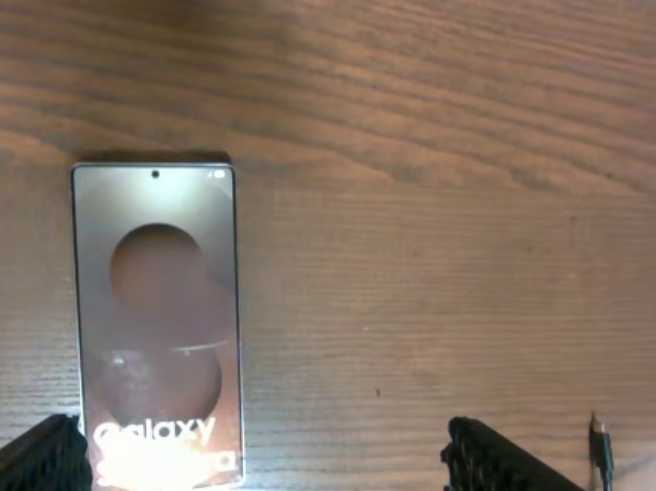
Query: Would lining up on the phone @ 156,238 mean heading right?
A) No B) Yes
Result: A
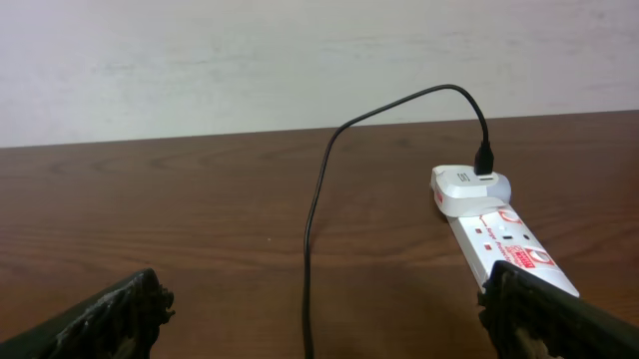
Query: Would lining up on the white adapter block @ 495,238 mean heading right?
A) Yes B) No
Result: A
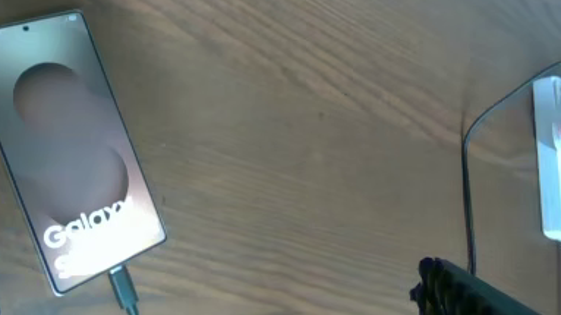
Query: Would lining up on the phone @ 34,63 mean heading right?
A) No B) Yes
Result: A
